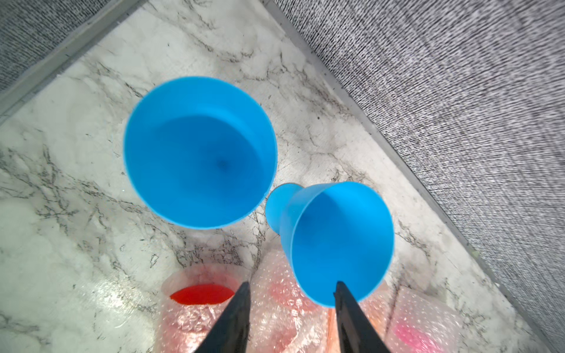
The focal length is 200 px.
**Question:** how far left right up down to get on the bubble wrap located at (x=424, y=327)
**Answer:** 207 mm right and 236 mm down

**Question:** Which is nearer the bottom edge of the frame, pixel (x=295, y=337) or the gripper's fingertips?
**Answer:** pixel (x=295, y=337)

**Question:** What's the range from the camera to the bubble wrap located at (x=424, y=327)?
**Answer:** 300 mm

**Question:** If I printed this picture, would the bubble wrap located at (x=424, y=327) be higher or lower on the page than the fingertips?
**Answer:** lower

